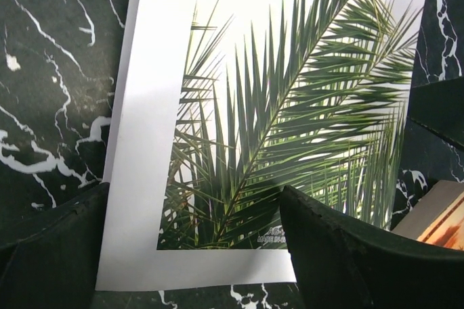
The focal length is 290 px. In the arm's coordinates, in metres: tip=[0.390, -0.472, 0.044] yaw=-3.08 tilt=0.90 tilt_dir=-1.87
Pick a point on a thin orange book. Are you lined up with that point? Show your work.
Thin orange book: at (439, 222)
Where the gripper would land, going straight down: (195, 189)
Error right in the picture ~ 0.220 m
Error up in the picture ~ -0.044 m
Picture right, in the arm's axes = (cos(yaw), sin(yaw)) = (cos(-3.08), sin(-3.08)) = (-0.998, -0.062)
Picture up, in the arm's axes = (-sin(yaw), cos(yaw)) = (0.062, -0.998)
Move = error right * picture right + error up * picture up = 0.220 * (-0.998, -0.062) + (-0.044) * (0.062, -0.998) = (-0.222, 0.030) m
Target = tip + move = (0.390, -0.472) + (-0.222, 0.030) = (0.168, -0.442) m
Distance to move = sqrt((-0.222)**2 + 0.030**2) = 0.224 m
Lined up (within 0.02 m)? 0.224 >= 0.02, so no
